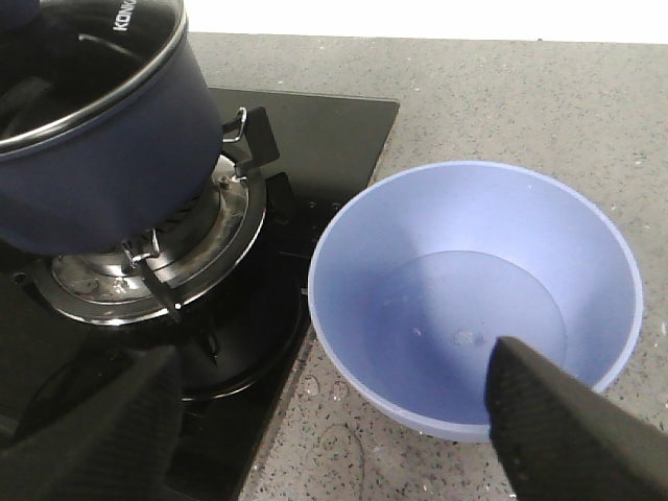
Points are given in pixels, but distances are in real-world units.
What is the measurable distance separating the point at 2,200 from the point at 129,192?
5.7 cm

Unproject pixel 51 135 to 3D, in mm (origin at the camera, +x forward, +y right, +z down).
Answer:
(230, -128, -47)

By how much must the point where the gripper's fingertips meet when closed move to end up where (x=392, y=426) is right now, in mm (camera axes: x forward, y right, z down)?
(154, 28, 67)

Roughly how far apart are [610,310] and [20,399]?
0.33m

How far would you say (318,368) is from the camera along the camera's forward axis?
0.980 ft

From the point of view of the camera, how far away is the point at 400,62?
1.571ft

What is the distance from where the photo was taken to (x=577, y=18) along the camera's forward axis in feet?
1.52

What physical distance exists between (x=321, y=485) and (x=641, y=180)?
0.28 m

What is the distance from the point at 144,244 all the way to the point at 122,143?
0.225 ft

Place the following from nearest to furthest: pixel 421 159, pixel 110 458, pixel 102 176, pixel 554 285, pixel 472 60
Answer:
pixel 110 458, pixel 102 176, pixel 554 285, pixel 421 159, pixel 472 60

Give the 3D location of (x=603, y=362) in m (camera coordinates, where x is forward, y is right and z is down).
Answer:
(0.216, 0.111, 0.051)

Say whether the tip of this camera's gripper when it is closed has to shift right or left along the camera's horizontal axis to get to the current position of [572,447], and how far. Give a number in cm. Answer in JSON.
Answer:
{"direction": "right", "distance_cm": 3.6}

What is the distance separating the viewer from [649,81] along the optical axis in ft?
1.32

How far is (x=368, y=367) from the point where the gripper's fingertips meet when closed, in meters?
0.15

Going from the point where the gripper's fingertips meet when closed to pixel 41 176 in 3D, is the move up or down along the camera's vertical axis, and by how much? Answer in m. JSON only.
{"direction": "up", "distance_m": 0.061}

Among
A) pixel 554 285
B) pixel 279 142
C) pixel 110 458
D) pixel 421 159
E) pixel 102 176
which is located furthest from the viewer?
pixel 279 142

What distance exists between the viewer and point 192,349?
0.32m

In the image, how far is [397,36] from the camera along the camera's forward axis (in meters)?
0.51

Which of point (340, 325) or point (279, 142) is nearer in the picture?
point (340, 325)

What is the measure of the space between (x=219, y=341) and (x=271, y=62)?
313 mm

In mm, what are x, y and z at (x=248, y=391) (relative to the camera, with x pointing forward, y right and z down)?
(294, -51, 87)

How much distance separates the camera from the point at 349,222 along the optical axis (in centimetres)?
27.5

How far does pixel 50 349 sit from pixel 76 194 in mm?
132

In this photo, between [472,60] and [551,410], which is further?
[472,60]

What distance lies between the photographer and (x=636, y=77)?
41.0cm

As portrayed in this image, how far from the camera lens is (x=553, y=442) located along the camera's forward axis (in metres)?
0.09

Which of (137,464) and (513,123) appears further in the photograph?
(513,123)
